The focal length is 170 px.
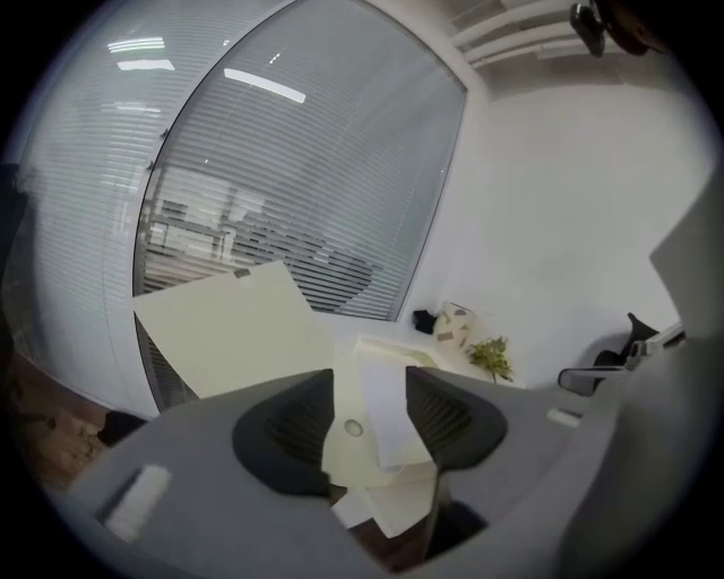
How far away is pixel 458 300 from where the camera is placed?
2.796 ft

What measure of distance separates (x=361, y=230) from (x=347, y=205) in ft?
0.347

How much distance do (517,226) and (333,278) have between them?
914mm

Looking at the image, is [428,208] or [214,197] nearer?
[214,197]

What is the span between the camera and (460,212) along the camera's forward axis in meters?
0.837

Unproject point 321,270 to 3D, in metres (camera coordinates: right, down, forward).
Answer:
(-0.149, -0.058, 0.599)

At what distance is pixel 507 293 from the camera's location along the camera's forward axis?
656mm

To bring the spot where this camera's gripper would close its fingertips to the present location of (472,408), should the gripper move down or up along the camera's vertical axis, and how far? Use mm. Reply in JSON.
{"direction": "up", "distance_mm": 17}

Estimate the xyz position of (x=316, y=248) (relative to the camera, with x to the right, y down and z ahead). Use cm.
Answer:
(-16.2, -13.4, 56.7)

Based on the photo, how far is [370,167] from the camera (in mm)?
569

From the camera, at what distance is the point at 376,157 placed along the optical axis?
565 mm

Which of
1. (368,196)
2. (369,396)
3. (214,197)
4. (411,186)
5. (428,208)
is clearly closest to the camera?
(369,396)

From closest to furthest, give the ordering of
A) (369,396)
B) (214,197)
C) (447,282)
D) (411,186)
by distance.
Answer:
(369,396)
(214,197)
(411,186)
(447,282)

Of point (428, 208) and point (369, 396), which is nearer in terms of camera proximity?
point (369, 396)

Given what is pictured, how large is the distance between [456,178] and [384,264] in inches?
25.34

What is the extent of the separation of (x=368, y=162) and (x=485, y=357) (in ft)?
2.894

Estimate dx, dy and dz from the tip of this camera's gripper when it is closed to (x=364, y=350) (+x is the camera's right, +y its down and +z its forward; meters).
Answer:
(-0.004, 0.108, 0.310)

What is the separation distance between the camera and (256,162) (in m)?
0.390

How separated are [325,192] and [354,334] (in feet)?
1.550

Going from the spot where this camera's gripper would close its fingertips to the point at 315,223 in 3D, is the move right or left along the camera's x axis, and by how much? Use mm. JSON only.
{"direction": "left", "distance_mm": 169}

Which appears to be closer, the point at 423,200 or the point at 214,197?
the point at 214,197

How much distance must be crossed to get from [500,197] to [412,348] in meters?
0.956

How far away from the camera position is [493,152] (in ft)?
2.478

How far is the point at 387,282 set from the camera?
760 millimetres

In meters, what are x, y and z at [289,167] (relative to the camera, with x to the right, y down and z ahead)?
(-0.231, -0.371, 0.443)

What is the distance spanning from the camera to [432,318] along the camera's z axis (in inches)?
33.61

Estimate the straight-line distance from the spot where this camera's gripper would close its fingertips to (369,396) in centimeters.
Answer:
20.8
